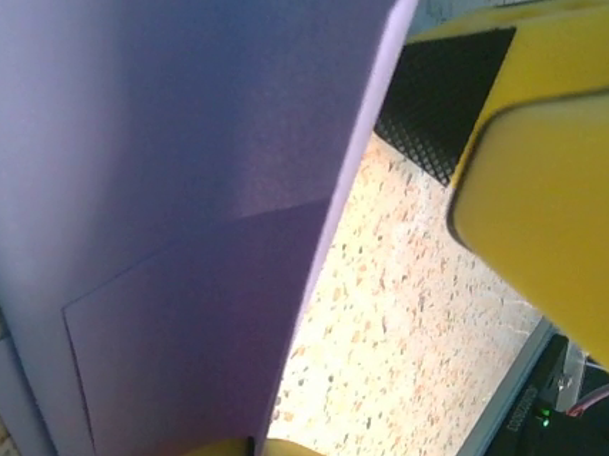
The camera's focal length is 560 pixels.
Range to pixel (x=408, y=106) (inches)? 4.1 in
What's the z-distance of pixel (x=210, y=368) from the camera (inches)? 3.2 in
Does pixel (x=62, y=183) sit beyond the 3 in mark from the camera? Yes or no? no
